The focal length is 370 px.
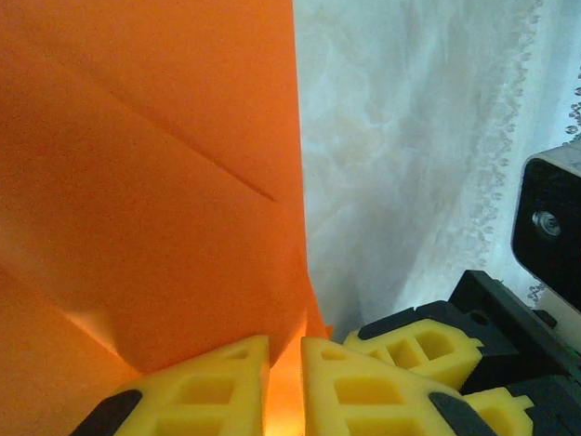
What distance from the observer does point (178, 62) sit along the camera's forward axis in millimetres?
63

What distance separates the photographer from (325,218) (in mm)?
118

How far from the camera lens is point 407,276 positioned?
19.5cm

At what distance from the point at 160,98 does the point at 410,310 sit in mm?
114

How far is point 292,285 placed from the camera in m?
0.097

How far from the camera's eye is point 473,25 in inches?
8.17

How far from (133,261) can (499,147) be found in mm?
362

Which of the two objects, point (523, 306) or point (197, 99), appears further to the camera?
point (523, 306)

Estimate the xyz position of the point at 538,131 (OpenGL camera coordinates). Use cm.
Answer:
(41.2, 14.3, -61.1)

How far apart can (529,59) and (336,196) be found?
68.3 cm

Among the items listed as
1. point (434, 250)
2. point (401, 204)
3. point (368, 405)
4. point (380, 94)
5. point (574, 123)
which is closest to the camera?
point (368, 405)

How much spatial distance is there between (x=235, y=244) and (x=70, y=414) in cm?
4.2

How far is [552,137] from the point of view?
23.61 inches

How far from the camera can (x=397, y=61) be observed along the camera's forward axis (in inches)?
5.46

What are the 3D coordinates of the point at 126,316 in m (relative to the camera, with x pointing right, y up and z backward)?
(-0.029, -0.017, -0.063)

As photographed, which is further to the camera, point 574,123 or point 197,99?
point 574,123

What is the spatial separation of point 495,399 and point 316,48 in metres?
0.109

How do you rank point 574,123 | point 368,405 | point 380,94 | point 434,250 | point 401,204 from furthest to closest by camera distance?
point 574,123
point 434,250
point 401,204
point 380,94
point 368,405

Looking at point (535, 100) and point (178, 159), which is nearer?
point (178, 159)

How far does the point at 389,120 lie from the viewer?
0.468ft

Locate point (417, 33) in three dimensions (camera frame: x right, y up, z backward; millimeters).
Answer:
(52, 75, -150)

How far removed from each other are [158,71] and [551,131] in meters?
0.710

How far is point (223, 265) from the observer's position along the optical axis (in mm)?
78
